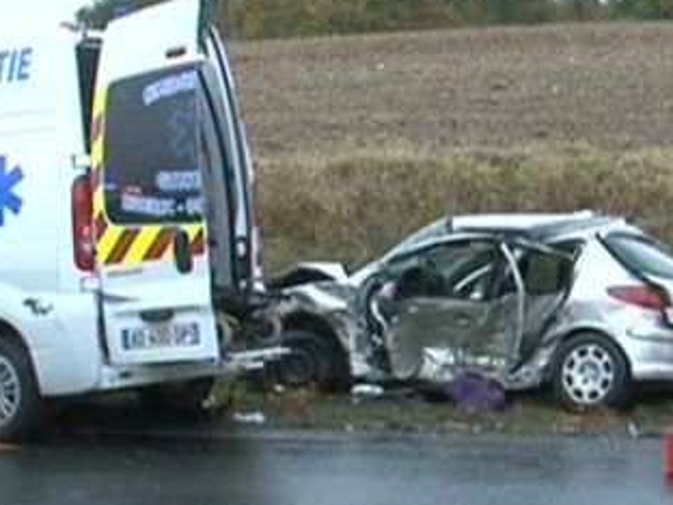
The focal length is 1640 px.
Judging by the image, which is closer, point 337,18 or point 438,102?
point 438,102

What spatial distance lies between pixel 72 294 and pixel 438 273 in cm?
341

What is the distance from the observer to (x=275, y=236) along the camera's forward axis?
18829 millimetres

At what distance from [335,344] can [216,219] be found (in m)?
2.43

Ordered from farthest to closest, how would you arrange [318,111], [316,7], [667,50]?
1. [316,7]
2. [667,50]
3. [318,111]

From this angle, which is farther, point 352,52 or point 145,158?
point 352,52

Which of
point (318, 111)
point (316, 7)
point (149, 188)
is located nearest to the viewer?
point (149, 188)

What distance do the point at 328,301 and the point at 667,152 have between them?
8.27 metres

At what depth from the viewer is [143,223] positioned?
33.7 feet

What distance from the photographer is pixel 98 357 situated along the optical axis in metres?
10.3

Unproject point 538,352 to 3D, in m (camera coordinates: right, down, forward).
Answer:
(1.50, 0.75, 12.17)

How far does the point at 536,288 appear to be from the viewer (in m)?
12.4

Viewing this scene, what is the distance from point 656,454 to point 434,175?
9.14 m

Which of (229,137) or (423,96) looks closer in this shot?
(229,137)

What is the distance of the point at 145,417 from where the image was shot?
1203 centimetres

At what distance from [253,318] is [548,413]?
231 cm

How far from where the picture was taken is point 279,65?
110 ft

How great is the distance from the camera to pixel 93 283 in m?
10.3

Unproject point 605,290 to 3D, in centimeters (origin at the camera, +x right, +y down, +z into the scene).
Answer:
(195, 27, 1188)

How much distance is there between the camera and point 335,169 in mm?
19701

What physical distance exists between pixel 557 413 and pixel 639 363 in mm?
729

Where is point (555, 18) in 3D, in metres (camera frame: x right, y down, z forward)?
(6.89, -7.38, 51.74)

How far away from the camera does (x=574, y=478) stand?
30.5 ft
